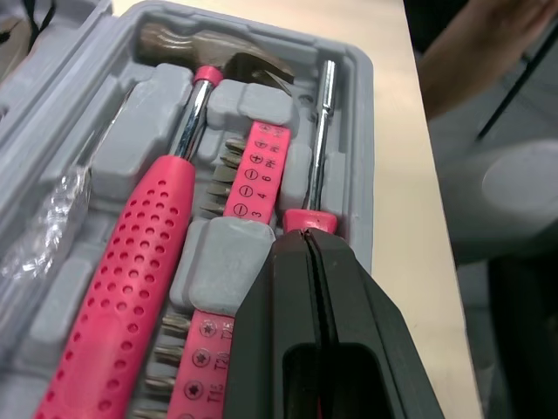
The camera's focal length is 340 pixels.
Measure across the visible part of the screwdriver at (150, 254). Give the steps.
Real size ≈ 2.0 cm
Edge pixels: (110, 237), (175, 265)
Size in pixels = √((175 - 110)² + (265 - 237)²) = 71 px
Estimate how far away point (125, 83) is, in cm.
13.8
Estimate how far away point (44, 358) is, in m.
0.09
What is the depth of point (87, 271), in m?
0.10
